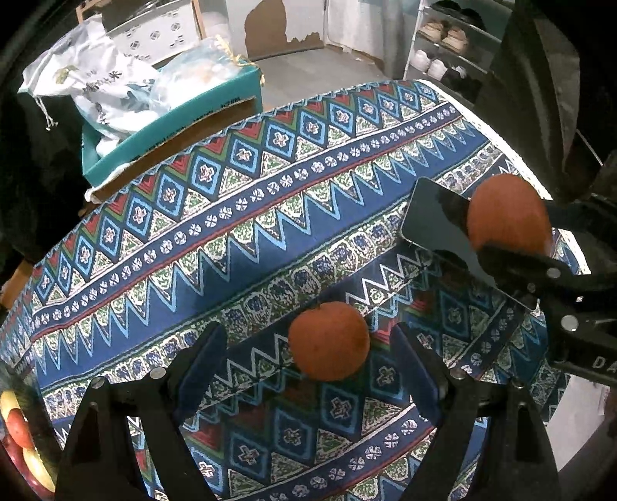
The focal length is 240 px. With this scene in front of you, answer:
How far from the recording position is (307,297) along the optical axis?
159mm

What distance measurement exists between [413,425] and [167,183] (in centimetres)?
26.6

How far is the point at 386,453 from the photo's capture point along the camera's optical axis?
109 mm

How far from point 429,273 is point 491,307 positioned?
0.069 meters

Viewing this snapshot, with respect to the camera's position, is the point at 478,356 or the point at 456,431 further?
the point at 478,356

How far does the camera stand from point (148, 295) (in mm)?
151

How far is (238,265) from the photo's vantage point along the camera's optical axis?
0.545ft

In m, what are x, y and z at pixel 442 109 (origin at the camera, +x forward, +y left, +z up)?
(0.219, -0.172, 0.191)

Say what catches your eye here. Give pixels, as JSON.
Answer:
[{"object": "shoe rack", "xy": [444, 46]}]

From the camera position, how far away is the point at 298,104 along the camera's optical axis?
0.207 metres

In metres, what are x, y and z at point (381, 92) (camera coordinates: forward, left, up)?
(0.225, -0.091, 0.204)

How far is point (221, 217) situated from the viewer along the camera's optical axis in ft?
0.577

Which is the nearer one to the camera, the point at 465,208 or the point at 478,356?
the point at 478,356

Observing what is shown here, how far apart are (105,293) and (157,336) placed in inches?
2.68

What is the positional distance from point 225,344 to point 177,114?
1.173 feet

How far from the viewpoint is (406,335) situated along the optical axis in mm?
96

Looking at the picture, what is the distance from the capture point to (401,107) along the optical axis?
0.734 feet

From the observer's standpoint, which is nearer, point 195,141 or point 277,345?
point 277,345
